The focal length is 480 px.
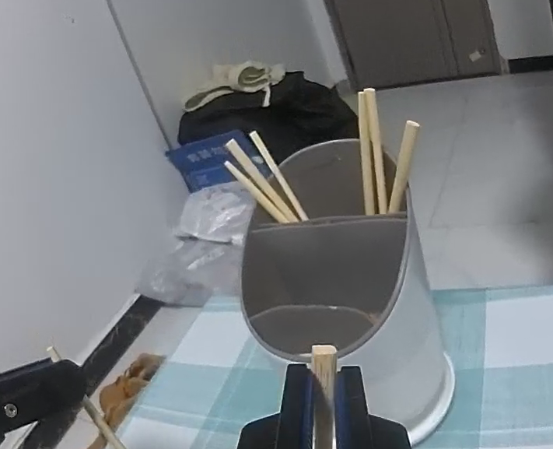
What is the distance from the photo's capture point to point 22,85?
103.8cm

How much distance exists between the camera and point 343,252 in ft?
0.92

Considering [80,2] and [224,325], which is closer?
[224,325]

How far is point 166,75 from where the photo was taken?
4.884ft

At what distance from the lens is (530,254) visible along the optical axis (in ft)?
3.31

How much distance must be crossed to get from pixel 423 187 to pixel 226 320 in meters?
1.13

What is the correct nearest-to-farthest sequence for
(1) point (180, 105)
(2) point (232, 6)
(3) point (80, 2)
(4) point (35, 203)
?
(4) point (35, 203), (3) point (80, 2), (1) point (180, 105), (2) point (232, 6)

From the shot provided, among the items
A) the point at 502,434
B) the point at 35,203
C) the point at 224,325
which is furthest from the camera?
the point at 35,203

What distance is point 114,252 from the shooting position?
1.28m

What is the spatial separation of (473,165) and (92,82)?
1.20 m

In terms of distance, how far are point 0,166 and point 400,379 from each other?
3.463 ft

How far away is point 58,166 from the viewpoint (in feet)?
3.73

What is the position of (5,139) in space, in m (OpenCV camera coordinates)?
(-0.647, -0.208, 1.002)

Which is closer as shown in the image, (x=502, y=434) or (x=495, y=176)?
(x=502, y=434)

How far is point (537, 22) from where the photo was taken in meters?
1.98

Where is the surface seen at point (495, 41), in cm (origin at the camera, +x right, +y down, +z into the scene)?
(108.9, -95.7, 215.0)

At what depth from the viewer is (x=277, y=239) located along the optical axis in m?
0.30

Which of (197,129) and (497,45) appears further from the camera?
(497,45)

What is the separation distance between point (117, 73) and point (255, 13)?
2.956 ft

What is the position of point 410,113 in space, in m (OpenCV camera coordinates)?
(0.600, -0.514, 2.093)

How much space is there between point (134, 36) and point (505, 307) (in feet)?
4.46

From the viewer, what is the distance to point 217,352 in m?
0.44

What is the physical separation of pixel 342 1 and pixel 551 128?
1.37 m
